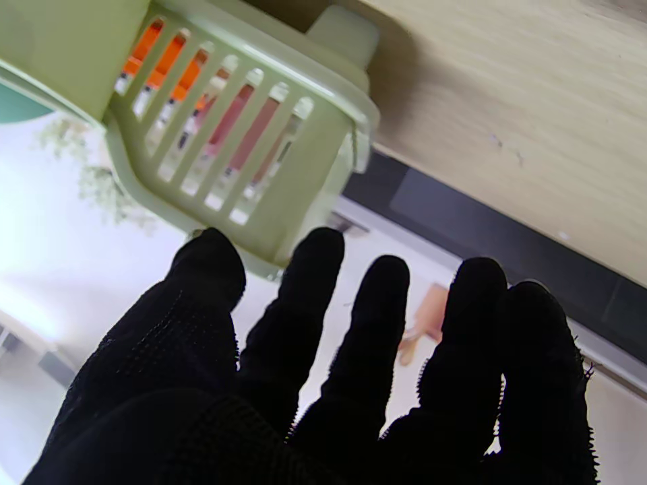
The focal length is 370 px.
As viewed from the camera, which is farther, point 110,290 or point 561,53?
point 110,290

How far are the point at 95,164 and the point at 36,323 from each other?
0.384 meters

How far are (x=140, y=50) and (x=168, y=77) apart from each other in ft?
0.106

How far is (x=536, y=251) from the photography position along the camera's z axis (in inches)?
23.46

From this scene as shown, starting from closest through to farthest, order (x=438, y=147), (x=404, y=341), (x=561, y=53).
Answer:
(x=561, y=53)
(x=438, y=147)
(x=404, y=341)

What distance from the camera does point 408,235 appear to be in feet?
2.207

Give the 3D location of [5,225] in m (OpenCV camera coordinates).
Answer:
(-0.704, -0.036, 0.793)

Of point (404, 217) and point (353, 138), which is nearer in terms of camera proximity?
point (353, 138)

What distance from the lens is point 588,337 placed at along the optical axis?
583 mm

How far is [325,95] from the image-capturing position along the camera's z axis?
25.0cm

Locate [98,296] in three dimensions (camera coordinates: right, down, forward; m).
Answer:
(-0.492, 0.119, 0.789)

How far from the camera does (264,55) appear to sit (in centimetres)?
24.7

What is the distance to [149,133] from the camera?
257 millimetres

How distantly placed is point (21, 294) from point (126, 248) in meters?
0.274

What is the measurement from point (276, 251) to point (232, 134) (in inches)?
3.41

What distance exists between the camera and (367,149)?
0.339 meters

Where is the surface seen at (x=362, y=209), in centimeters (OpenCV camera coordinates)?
(7.4, -6.3, 70.4)

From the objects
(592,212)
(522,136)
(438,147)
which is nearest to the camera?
(522,136)

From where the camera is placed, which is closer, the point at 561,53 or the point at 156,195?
the point at 561,53

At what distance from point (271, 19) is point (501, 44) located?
149 mm

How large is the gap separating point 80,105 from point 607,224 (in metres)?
0.457

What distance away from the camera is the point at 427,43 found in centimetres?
25.1

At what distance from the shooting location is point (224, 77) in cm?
26.0
